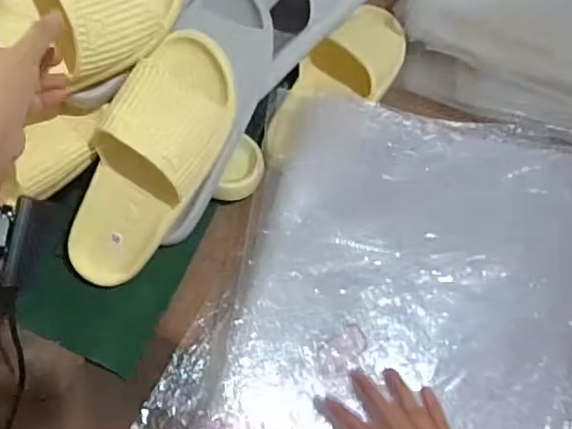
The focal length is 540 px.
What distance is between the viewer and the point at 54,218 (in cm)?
52.2

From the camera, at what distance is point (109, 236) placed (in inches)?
20.42

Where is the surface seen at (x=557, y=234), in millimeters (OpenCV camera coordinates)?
(259, 24, 581)

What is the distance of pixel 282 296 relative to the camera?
1.716ft

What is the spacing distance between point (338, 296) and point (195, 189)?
0.575ft

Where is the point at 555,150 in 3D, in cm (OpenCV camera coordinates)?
(27.1, -6.1, 62.6)

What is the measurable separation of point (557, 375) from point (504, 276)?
10.3 centimetres

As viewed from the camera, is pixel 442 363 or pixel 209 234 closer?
pixel 442 363

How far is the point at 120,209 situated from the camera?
1.701 feet

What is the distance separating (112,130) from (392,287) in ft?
1.013

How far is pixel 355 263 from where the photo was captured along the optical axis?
0.565m

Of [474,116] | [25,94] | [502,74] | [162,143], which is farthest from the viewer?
[502,74]

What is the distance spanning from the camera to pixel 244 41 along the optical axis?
55.7 centimetres

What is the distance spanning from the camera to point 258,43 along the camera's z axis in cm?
56.2

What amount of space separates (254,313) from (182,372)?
9.4 cm

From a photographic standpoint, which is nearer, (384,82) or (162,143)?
(162,143)

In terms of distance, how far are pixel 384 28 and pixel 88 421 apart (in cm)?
57.2

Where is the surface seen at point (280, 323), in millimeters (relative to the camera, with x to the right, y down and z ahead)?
(-6, 104, 512)

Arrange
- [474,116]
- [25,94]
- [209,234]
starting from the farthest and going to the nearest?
[474,116] > [209,234] > [25,94]

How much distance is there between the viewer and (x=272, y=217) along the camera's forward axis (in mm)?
558

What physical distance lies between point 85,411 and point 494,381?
0.384 meters

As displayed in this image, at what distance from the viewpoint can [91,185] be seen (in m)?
0.515
